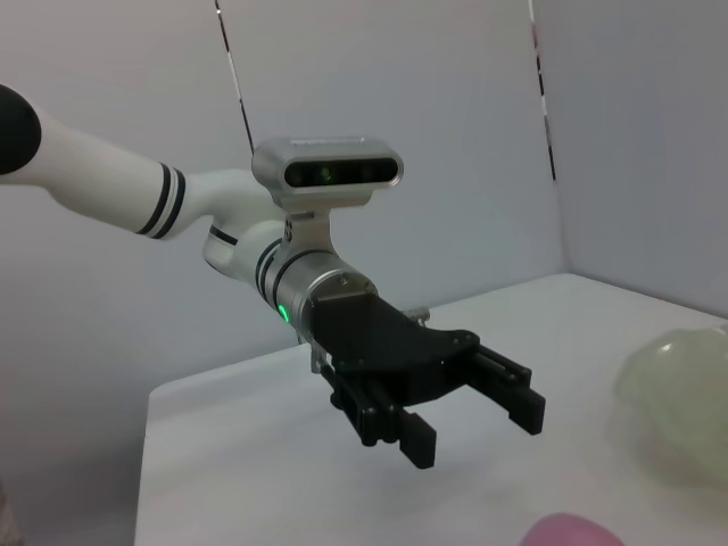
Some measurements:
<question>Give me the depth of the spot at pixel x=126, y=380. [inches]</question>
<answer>About 34.5 in</answer>
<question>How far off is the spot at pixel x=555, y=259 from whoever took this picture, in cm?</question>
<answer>About 101.3 cm</answer>
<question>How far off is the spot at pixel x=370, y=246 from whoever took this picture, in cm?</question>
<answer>About 93.0 cm</answer>
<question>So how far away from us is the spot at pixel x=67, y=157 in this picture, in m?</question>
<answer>About 0.452 m</answer>
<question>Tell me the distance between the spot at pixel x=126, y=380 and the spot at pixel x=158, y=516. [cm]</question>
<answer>About 35.3 cm</answer>
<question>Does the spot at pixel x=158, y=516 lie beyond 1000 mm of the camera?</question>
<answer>No</answer>
